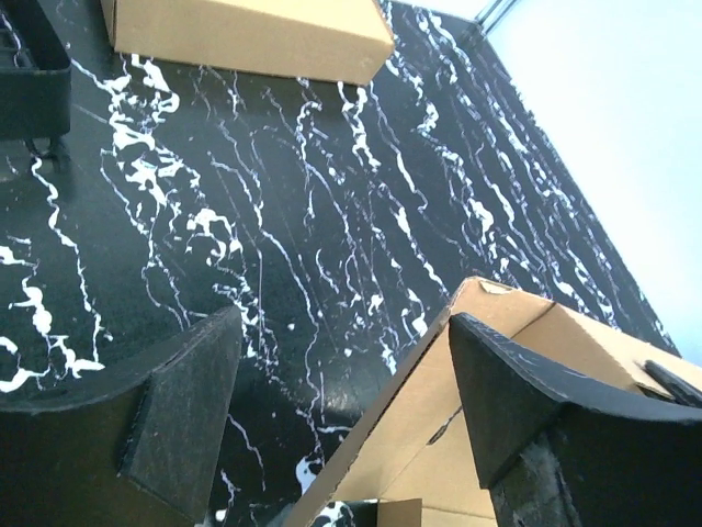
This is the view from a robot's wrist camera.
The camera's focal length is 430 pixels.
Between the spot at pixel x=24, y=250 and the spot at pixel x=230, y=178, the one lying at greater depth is the spot at pixel x=230, y=178.
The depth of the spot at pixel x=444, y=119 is 54.4 cm.
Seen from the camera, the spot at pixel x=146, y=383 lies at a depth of 8.1 cm.
